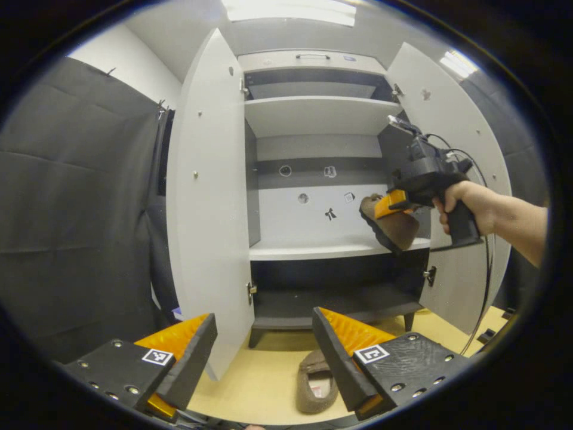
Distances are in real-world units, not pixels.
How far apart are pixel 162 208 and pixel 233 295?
3.027 feet

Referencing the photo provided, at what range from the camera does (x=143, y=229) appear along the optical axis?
2.769 ft

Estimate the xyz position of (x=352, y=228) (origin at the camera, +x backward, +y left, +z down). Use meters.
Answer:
(-0.712, -0.259, 0.058)

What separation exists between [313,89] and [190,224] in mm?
726

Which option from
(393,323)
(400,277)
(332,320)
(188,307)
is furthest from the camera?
(400,277)

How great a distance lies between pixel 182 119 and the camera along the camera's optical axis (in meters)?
0.162

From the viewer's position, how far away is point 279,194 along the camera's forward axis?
73.4 cm

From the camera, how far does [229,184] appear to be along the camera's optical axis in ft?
1.049

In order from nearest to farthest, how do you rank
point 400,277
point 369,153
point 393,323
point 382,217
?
1. point 382,217
2. point 393,323
3. point 400,277
4. point 369,153

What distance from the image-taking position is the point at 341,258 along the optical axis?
67.9cm

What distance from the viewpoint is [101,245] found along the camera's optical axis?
0.545 metres

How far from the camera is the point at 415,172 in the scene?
0.197 meters

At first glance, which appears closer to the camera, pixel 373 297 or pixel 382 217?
pixel 382 217

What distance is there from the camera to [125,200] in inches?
28.83

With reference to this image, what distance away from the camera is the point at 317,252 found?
1.340 feet

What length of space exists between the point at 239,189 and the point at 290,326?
368 millimetres

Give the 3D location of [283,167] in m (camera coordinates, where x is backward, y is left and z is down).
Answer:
(-0.736, 0.010, -0.213)

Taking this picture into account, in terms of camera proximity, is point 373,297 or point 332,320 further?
point 373,297

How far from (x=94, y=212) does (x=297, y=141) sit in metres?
0.982

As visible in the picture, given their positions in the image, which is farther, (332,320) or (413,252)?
(413,252)

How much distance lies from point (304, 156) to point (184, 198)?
63.9cm

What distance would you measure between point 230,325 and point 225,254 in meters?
0.139

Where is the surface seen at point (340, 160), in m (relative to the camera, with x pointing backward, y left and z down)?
(-0.725, -0.224, -0.248)
